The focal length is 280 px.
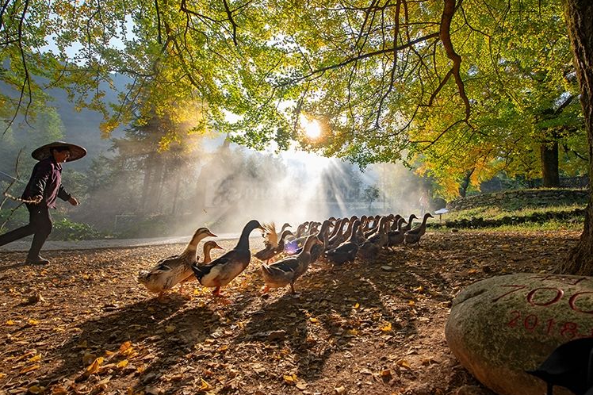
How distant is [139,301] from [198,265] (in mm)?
1140

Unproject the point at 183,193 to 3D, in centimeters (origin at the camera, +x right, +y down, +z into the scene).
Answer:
(-1849, -75, 4582)

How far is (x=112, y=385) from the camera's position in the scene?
8.48ft

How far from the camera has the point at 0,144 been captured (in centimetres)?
4660

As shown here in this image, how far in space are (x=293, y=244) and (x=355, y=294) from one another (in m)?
4.52

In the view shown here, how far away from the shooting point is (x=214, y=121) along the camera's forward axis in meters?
11.0

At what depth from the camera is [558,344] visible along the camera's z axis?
1.73 meters

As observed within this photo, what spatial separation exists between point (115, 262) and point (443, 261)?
889 centimetres

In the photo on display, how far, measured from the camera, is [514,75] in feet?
32.9

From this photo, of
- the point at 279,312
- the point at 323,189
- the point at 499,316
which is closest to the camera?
the point at 499,316

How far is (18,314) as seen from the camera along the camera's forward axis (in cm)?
418

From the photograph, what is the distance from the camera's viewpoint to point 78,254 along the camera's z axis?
9.22 metres

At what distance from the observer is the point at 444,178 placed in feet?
84.0

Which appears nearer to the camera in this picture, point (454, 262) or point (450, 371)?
point (450, 371)

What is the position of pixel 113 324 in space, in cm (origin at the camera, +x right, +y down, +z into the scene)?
(-251, 174, 390)

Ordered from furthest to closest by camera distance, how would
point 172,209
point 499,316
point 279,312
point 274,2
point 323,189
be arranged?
point 323,189
point 172,209
point 274,2
point 279,312
point 499,316

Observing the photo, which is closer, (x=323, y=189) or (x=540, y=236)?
(x=540, y=236)

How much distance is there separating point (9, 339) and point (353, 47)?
8.69 m

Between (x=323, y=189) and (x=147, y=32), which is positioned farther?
(x=323, y=189)

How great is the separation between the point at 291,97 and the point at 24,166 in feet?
152

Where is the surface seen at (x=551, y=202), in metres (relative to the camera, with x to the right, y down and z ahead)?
(14.16, 0.28, 14.90)

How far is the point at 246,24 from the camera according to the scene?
853 centimetres

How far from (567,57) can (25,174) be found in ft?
178
